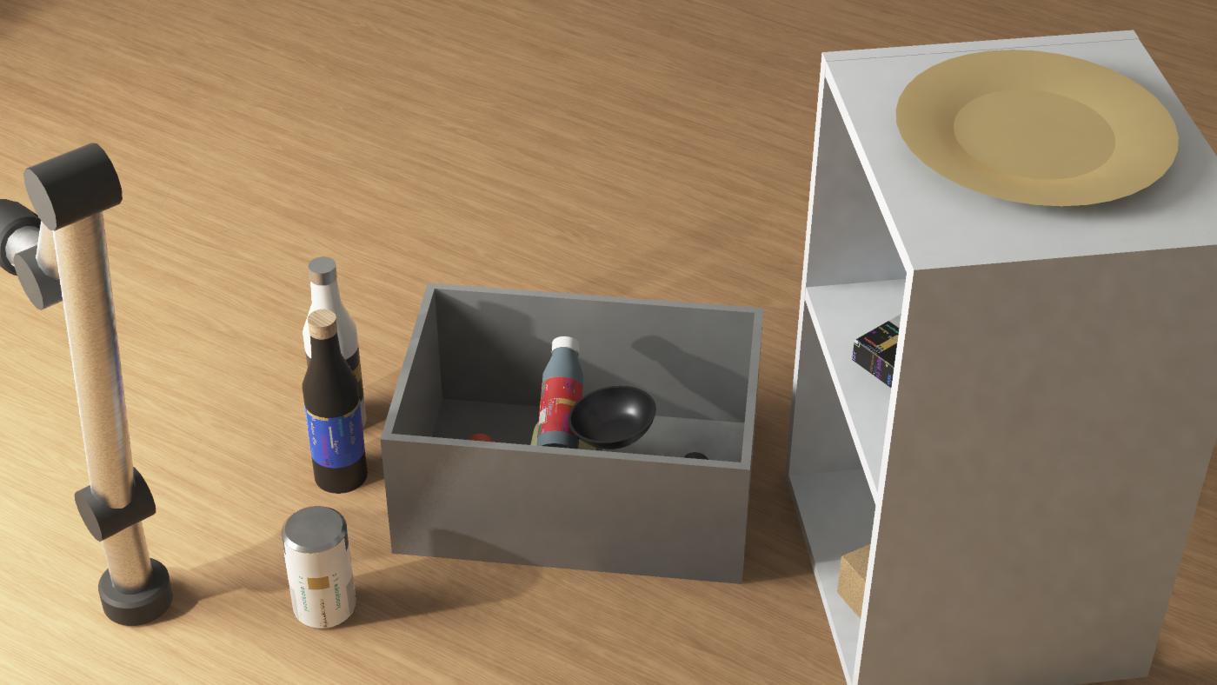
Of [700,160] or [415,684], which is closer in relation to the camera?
[415,684]

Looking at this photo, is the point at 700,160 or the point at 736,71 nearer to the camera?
the point at 700,160

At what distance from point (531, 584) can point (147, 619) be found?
40.2 centimetres

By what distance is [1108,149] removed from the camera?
1.67 m

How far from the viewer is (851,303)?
6.361 feet

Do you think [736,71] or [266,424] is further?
[736,71]

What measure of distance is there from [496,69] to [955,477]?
130.8 cm

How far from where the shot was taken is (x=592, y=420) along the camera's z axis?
204.6 centimetres

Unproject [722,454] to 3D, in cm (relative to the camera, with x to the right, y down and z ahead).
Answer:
(13.1, 12.8, 218.0)

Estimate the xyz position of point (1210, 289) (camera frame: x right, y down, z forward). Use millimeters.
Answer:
(507, -44, 1601)

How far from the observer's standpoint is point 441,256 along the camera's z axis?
2.46m

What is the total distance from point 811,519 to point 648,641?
0.796 feet

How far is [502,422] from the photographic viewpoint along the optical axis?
2.22m

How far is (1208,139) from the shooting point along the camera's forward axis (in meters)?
2.67

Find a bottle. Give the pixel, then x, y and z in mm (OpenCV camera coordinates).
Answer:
(560, 395), at (-52, 56, 2041)

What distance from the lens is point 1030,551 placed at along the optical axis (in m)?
1.79

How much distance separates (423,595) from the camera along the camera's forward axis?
2.02 m

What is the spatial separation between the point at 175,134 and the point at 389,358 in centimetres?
59.2
